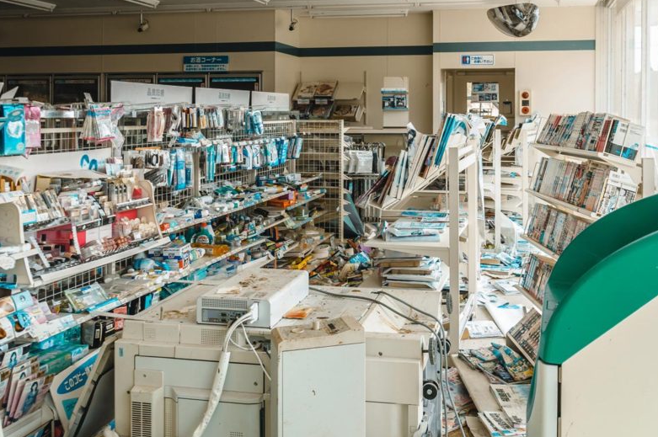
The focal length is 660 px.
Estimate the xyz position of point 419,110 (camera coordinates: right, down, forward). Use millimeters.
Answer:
(1492, -1785, 10935)

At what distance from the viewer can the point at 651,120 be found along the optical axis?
609 centimetres

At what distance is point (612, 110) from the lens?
9067mm

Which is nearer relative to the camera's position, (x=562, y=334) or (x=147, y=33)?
(x=562, y=334)

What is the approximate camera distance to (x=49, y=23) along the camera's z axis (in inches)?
435

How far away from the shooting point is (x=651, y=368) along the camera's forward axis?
3.95 ft

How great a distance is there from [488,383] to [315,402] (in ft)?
9.33

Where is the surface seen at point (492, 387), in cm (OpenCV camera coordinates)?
(101, 105, 413)

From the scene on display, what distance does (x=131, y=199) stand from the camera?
13.7ft

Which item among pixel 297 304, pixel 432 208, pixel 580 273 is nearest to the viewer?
pixel 580 273

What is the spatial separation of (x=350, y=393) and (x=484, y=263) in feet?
21.2

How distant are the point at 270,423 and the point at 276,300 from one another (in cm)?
34

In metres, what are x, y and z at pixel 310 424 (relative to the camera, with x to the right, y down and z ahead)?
(-0.05, 0.51, 1.66)

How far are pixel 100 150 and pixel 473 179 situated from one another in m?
2.91

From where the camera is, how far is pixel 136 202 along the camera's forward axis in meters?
4.17

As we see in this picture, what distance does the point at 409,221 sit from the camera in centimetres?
532

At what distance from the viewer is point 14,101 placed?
3.75 m

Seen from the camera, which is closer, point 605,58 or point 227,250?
point 227,250

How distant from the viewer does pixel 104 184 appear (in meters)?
3.95

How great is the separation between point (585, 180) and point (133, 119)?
3338mm

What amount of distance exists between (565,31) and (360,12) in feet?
10.4

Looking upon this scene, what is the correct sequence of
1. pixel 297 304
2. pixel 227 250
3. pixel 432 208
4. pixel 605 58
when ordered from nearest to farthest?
pixel 297 304, pixel 227 250, pixel 432 208, pixel 605 58

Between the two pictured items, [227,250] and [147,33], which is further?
[147,33]
